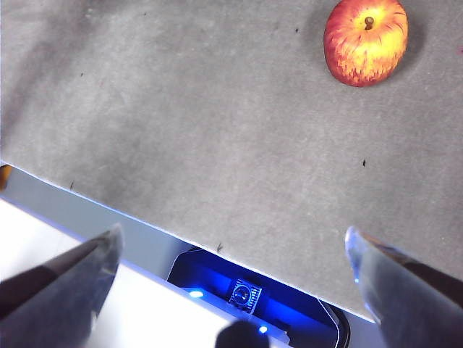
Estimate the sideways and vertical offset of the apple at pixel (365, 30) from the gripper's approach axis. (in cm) right by 10.5 centimeters, then up by 8.4 centimeters
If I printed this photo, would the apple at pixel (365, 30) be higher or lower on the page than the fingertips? higher
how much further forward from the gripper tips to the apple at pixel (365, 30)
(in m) 0.176 meters
